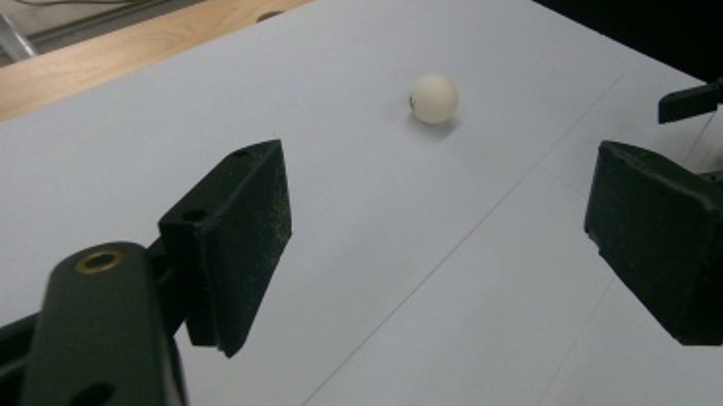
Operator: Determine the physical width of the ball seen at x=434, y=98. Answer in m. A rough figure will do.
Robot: 0.04 meters
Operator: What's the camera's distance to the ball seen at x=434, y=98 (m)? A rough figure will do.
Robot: 0.33 meters
